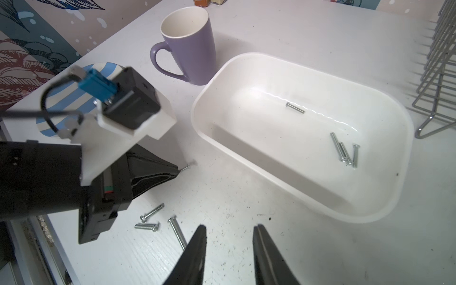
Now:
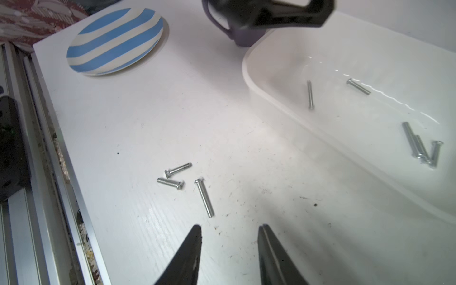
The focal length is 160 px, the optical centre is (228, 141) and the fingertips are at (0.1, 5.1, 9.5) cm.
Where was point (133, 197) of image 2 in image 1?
[115, 246]
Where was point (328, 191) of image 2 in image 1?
[279, 204]
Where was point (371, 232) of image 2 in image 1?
[314, 232]
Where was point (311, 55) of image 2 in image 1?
[253, 86]
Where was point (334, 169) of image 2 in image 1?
[280, 185]
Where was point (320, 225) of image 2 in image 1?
[275, 235]
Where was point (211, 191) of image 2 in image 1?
[183, 225]
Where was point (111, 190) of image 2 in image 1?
[94, 245]
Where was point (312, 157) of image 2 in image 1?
[263, 177]
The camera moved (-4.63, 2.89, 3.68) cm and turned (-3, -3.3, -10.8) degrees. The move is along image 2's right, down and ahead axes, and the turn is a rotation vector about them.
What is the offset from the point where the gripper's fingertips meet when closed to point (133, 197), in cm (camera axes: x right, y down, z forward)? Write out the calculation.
In image 1: (115, 246)
Lens distortion: small
Corrected for the turn = (115, 246) rotated by (3, 3.3, 10.8) degrees = (116, 210)
Shift in x = 116 - 133 = -17 px
Pixels from centre = 116 - 228 = -112 px
Depth = (focal length * move right - pixels from centre * move ahead) / shift = (160 * (-4.63) - (-112) * 3.68) / (-17) = (-740.8 - (-412.16)) / (-17) = -328.64 / (-17) = 19.3 cm
Right of the camera ~ -11.4 cm
Down from the camera ~ 6.3 cm
From the fingertips = (right, down, depth) - fingertips = (-11.4, 6.3, 19.3) - (0.1, 5.1, 9.5) = (-11.5, 1.2, 9.8) cm
Between the fingers? no
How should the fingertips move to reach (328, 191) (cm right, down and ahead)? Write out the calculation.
In image 1: (279, 204)
Lens distortion: small
Corrected for the turn = (279, 204) rotated by (3, 3.3, 10.8) degrees = (276, 205)
Shift in x = 276 - 328 = -52 px
Pixels from centre = 276 - 228 = 48 px
Depth = (focal length * move right - pixels from centre * move ahead) / shift = (160 * (-4.63) - 48 * 3.68) / (-52) = (-740.8 - 176.64) / (-52) = -917.44 / (-52) = 17.6 cm
Right of the camera ~ 11.0 cm
Down from the camera ~ 5.1 cm
From the fingertips = (right, down, depth) - fingertips = (11.0, 5.1, 17.6) - (0.1, 5.1, 9.5) = (10.9, 0.0, 8.1) cm
Between the fingers? no
